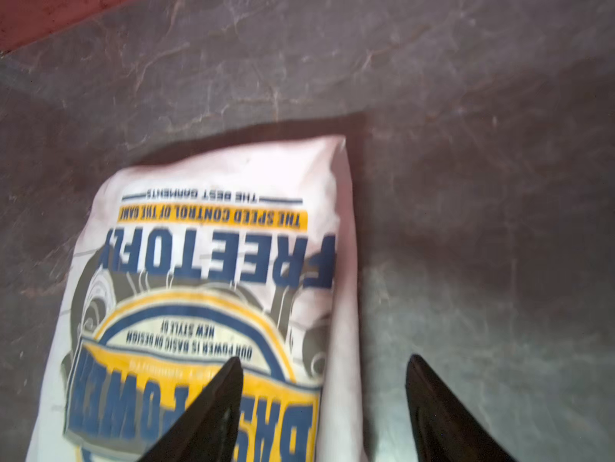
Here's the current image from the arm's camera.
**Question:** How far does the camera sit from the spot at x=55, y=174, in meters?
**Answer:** Approximately 0.308 m.

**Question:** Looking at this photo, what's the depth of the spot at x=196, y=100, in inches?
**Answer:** Approximately 8.8 in.

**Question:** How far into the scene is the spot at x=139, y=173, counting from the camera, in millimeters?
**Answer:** Approximately 186 mm.

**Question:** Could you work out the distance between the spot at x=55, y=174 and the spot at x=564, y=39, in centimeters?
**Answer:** Approximately 45.3 cm.

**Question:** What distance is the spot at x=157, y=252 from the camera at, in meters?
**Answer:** Approximately 0.167 m.

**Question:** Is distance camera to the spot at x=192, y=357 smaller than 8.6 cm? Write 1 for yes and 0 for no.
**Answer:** 0

